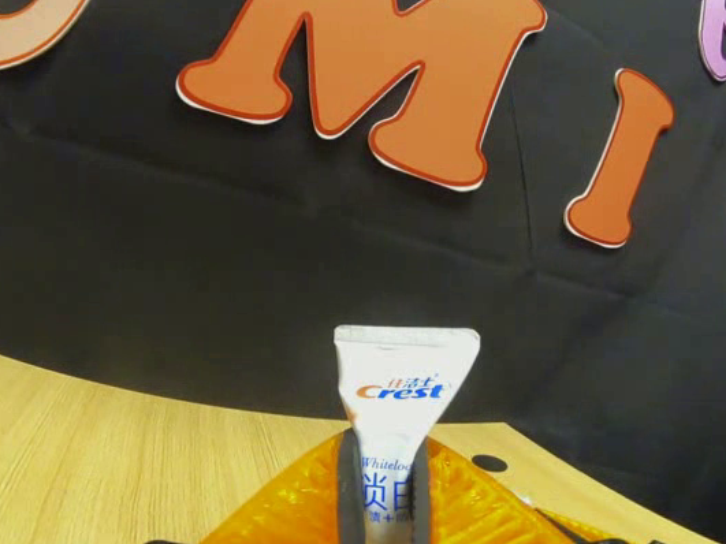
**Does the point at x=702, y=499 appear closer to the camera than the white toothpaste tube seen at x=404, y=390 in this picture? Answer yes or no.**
No

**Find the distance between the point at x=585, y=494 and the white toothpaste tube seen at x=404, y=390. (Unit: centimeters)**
About 67.7 cm

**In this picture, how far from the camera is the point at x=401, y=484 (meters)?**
About 0.114 m

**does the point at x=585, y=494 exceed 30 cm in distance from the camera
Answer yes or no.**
Yes

